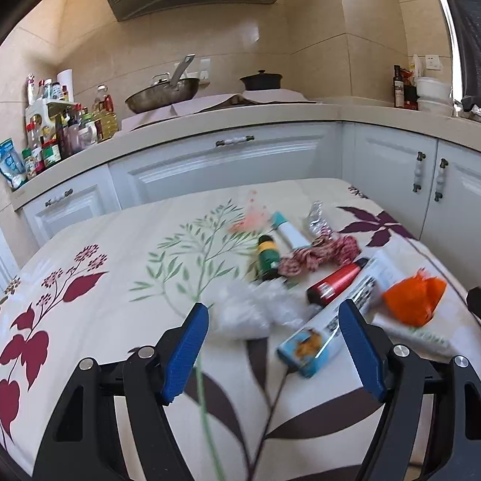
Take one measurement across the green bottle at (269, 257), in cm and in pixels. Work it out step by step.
Real size ~ 2.2 cm
Endpoints: (257, 258), (280, 257)
Apparent size = sqrt((280 - 257)**2 + (258 - 257)**2) = 23 px
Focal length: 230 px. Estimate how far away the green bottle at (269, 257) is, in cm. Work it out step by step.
Distance from the camera = focal length * real size / apparent size = 230 * 2.2 / 23 = 22.0 cm
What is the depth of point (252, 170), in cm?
69.7
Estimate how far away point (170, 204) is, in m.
0.427
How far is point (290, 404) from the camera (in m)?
0.118
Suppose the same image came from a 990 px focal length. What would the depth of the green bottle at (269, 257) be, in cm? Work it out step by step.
Distance from the camera = focal length * real size / apparent size = 990 * 2.2 / 23 = 94.7 cm
